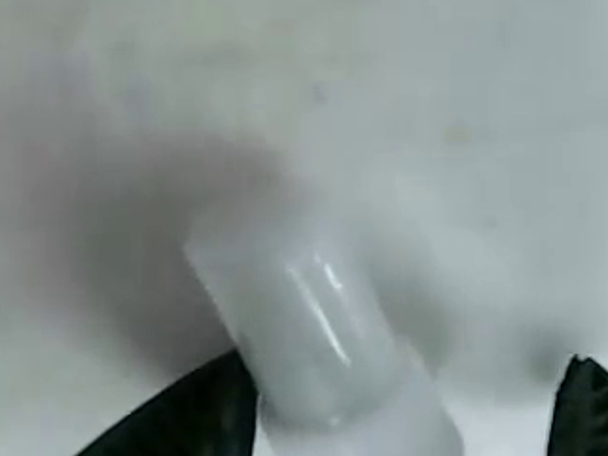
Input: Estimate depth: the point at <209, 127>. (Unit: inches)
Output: Around 5.1 inches.
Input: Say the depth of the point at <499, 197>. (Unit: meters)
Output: It's about 0.138 meters away.
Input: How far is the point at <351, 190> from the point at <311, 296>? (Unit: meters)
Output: Looks like 0.022 meters.
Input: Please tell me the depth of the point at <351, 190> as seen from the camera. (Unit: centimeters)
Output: Roughly 13.5 centimeters from the viewpoint.
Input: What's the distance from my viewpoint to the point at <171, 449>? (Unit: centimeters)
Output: Around 11.2 centimeters.
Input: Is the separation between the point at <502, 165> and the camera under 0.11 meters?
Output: No.
